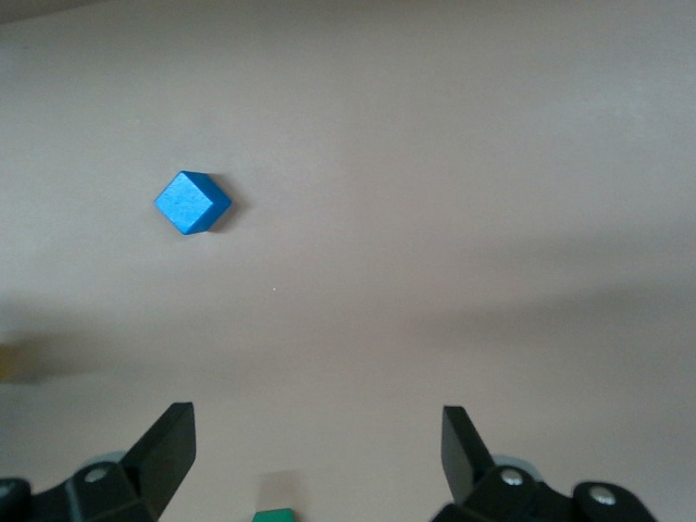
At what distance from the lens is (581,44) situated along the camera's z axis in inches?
16.37

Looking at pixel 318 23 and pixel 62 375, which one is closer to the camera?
pixel 318 23

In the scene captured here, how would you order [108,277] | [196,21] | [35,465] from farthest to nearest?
[35,465]
[108,277]
[196,21]

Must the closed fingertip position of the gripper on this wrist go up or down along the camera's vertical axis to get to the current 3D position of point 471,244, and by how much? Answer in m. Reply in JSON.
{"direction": "up", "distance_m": 0.080}

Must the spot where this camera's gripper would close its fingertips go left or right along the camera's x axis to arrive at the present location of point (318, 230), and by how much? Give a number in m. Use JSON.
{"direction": "left", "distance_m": 0.026}

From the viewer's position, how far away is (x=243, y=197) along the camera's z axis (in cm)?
47.8

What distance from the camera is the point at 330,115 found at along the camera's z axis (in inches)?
17.84

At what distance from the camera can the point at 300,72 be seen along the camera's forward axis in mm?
449

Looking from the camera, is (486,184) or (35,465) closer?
(486,184)

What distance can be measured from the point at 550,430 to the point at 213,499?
0.433 m

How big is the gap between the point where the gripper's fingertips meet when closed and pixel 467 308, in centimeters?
33.8

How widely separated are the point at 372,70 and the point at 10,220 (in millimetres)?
473

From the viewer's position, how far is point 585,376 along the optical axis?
46.9 cm

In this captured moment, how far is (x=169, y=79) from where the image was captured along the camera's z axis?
466 millimetres

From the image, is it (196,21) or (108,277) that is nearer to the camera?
(196,21)

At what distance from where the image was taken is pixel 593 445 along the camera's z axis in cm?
48.1

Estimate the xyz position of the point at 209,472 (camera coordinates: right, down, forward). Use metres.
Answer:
(-0.184, 0.273, 0.542)

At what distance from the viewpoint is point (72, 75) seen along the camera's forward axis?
477 millimetres

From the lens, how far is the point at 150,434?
126mm

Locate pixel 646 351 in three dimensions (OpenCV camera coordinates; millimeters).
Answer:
(324, 98, 457)

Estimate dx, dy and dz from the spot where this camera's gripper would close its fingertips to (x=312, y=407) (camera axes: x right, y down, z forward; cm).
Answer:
(-3.6, 11.6, 34.7)

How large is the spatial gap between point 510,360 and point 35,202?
0.594 meters

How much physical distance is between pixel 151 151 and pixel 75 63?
130 millimetres

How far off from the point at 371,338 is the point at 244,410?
0.186m

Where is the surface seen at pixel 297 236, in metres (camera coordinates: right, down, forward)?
(-0.060, -0.030, 0.478)

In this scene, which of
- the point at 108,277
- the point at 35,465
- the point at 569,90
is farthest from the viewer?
the point at 35,465

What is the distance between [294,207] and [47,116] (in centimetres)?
31.1
